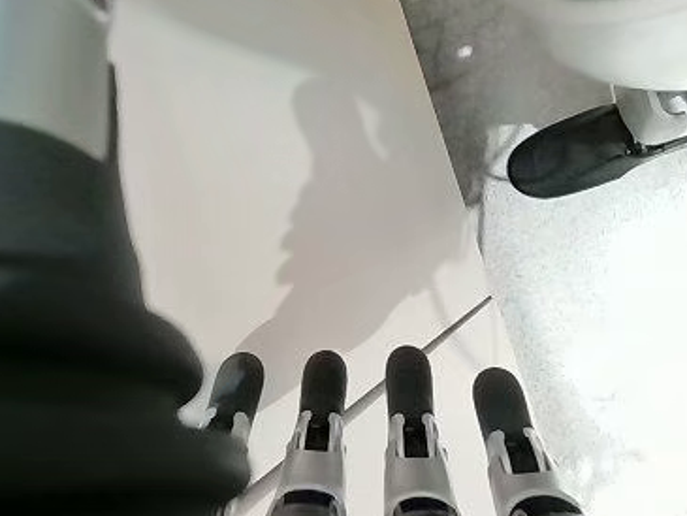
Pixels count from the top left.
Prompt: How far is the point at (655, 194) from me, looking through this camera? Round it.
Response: 53 centimeters

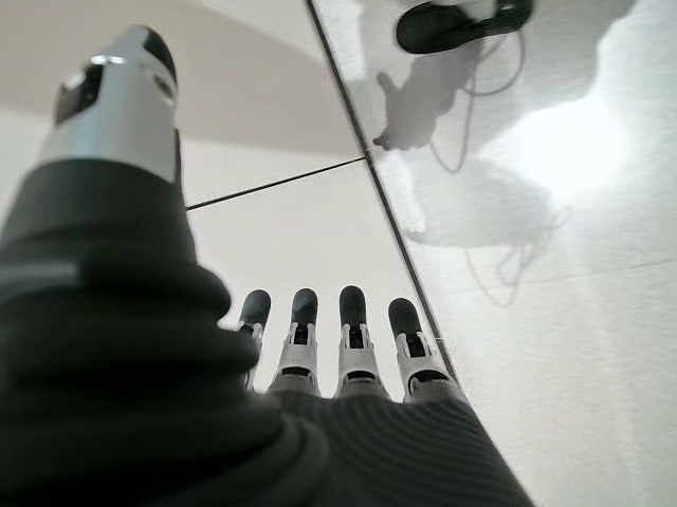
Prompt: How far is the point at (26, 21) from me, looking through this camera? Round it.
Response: 21 centimeters

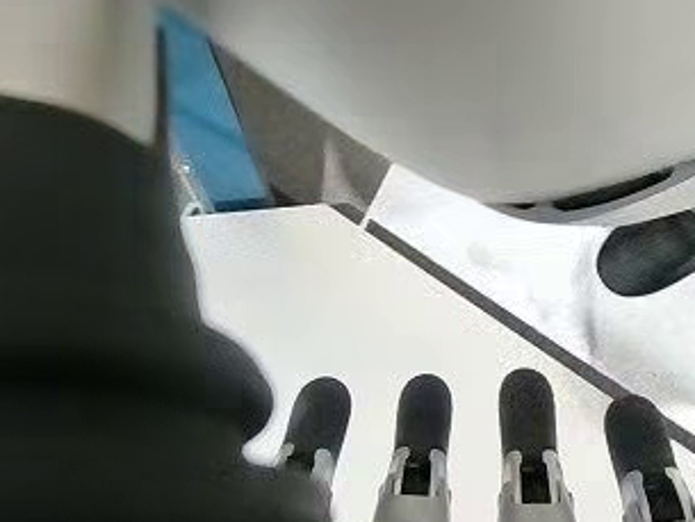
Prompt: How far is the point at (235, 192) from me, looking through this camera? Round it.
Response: 52 centimeters

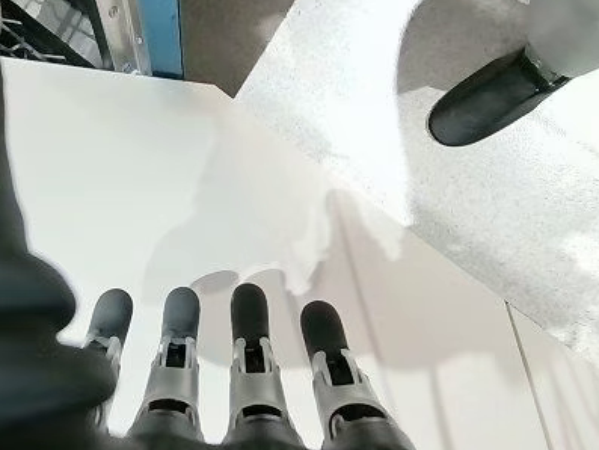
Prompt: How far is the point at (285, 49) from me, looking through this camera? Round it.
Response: 60 centimeters

